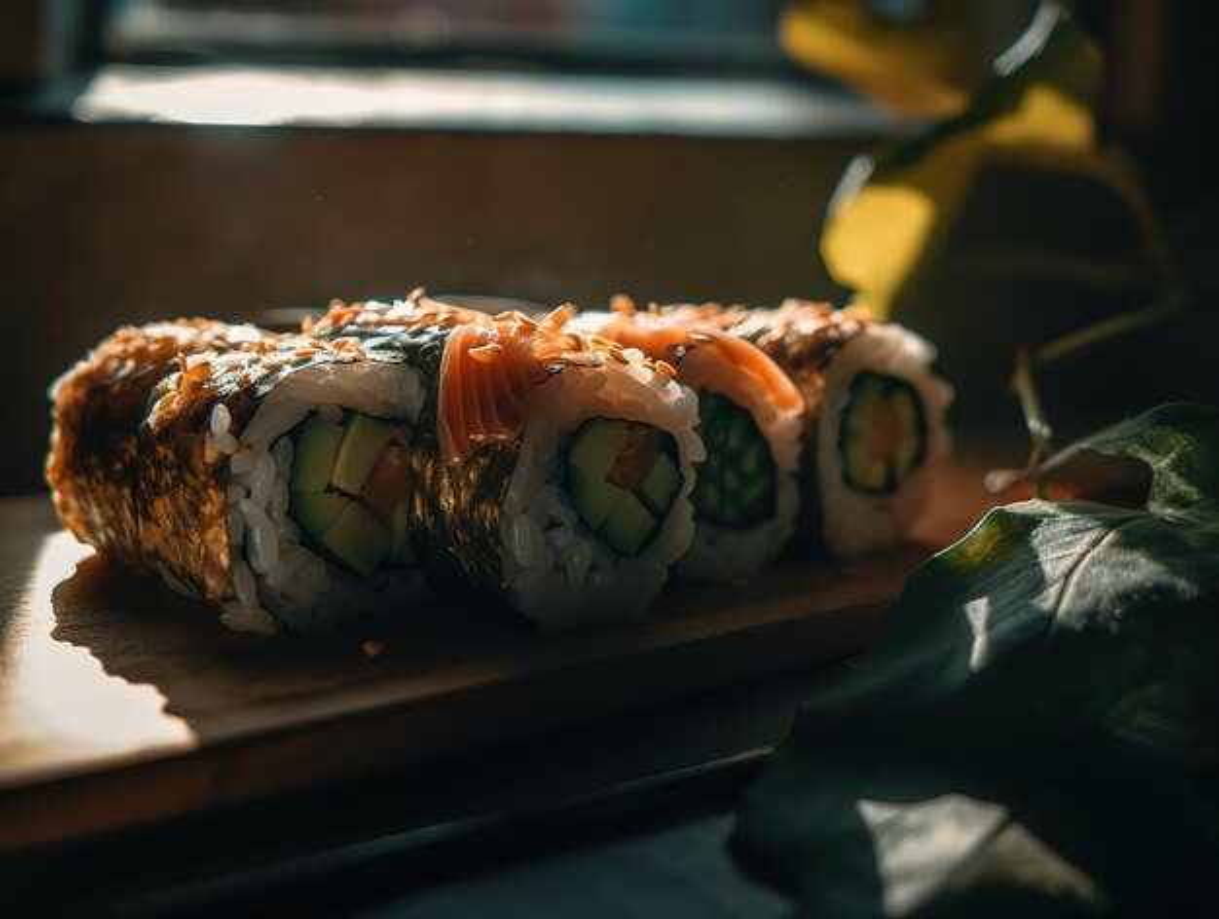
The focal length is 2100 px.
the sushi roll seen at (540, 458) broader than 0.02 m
Yes.
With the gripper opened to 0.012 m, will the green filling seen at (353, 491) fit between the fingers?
No.
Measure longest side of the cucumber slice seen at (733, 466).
0.023 m.
